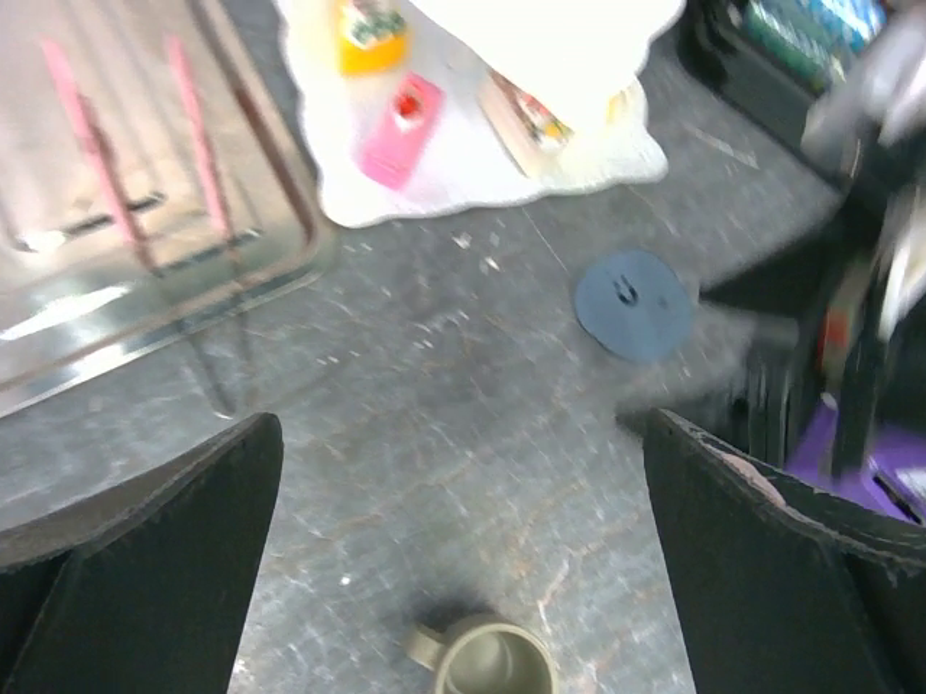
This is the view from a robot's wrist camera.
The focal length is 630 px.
### If the hand sits mid-frame, which side of it, right or left, has less room to spare because of the purple card holder at (920, 483)?
1) left
2) right
2) right

### Splitting the image down the middle, would the right piece hold more or less of the blue smiley coaster at (631, 297) than the left piece?
1) more
2) less
1) more

